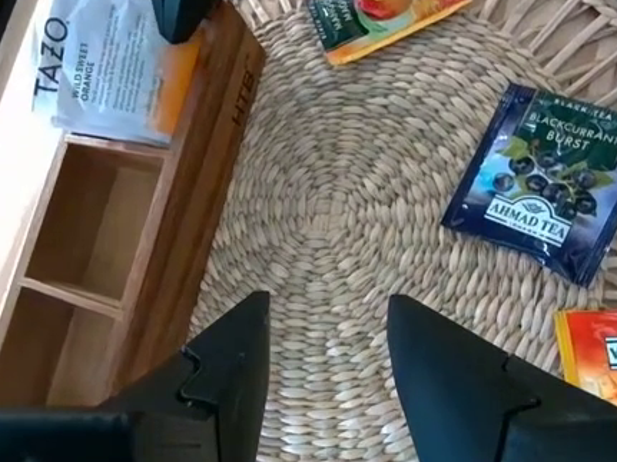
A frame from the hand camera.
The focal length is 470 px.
how far away is the round wicker mat at pixel x=351, y=220 from the camera in this shot
I need it in cm. Use a full sentence.
=> The camera depth at the round wicker mat at pixel x=351, y=220 is 22.7cm.
Depth of the dark purple sachet at pixel x=557, y=183 from the viewer (cm)? Use a full sentence.
=> In this image, the depth of the dark purple sachet at pixel x=557, y=183 is roughly 19.7cm.
Work out how far the point at x=324, y=275 is from the camera's viewpoint. I need it in cm. Use a full sentence.
=> The estimated depth of the point at x=324, y=275 from the camera is 22.6cm.
I'd like to know the distance between the point at x=308, y=5 and the dark purple sachet at pixel x=557, y=183. I need it in cm. Use a full sentence.
=> A string stretched from the point at x=308, y=5 to the dark purple sachet at pixel x=557, y=183 would measure 16.5cm.
Depth reading at the point at x=70, y=342 (cm)? Use a full sentence.
=> The camera is separated from the point at x=70, y=342 by 25.1cm.
Taking 10cm as the threshold, is the point at x=526, y=106 beyond it from the camera?
=> yes
Camera distance of the point at x=387, y=149 (cm)? Use a full sentence.
=> The point at x=387, y=149 sits 23.0cm from the camera.
